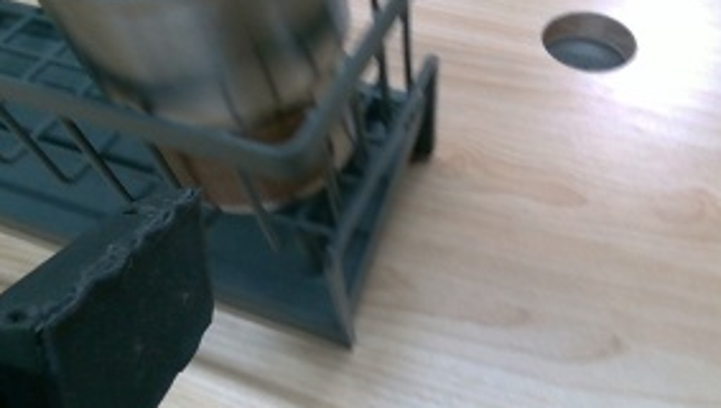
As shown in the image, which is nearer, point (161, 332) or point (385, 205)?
point (161, 332)

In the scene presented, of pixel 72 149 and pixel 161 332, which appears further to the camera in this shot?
pixel 72 149

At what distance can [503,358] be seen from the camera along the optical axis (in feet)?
0.62

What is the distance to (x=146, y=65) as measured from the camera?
4.85 inches

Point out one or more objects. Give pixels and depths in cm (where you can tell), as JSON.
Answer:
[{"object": "dark wire basket", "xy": [6, 164]}, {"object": "metal cup", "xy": [182, 6], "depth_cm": 11.0}]

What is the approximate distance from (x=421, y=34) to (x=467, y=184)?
0.10m

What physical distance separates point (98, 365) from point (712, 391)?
0.19m

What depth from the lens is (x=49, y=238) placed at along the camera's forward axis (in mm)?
238

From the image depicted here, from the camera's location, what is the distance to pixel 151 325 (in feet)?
0.25

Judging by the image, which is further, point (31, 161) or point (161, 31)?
point (31, 161)

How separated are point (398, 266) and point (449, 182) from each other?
4.5cm

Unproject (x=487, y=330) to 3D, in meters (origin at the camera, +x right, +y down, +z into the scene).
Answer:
(0.046, 0.045, 0.197)

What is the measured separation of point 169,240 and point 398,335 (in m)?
0.13

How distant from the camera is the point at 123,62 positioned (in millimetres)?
125

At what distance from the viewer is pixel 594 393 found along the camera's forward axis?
0.18 metres

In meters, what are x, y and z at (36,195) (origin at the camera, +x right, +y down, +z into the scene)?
(-0.127, -0.004, 0.238)

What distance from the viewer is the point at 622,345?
187mm

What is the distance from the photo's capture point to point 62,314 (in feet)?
0.20
